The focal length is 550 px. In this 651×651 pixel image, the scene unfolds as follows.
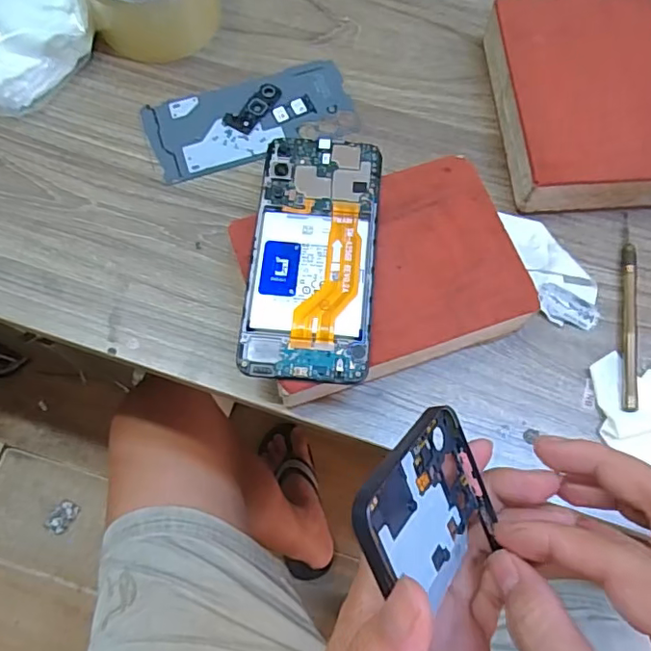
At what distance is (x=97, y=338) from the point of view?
0.355 m

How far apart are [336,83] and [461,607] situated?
1.184 ft

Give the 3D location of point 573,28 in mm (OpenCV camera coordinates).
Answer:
(174, -209, 388)

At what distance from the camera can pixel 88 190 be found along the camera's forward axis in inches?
15.43

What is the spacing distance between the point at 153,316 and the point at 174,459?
0.257 m

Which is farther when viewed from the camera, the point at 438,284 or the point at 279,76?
the point at 279,76

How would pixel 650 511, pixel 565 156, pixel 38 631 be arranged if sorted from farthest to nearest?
pixel 38 631 > pixel 565 156 > pixel 650 511

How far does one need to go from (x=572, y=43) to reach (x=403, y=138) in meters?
0.130

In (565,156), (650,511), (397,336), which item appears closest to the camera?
(650,511)

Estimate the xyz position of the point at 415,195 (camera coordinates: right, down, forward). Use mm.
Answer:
(56, -82, 345)

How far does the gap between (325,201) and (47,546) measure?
0.950m

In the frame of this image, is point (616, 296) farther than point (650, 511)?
Yes

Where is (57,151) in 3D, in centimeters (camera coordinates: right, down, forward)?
(-19.5, -12.6, 40.1)

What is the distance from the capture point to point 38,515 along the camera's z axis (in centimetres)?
100.9

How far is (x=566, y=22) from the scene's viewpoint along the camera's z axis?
15.39 inches

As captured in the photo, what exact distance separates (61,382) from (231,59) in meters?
0.862

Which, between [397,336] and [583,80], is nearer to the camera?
[397,336]

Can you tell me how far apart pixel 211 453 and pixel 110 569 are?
0.140 metres

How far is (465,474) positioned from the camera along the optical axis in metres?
0.245

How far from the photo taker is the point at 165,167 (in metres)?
0.398

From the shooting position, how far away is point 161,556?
48.8 centimetres

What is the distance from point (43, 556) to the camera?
0.987m

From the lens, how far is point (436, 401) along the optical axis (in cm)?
34.2
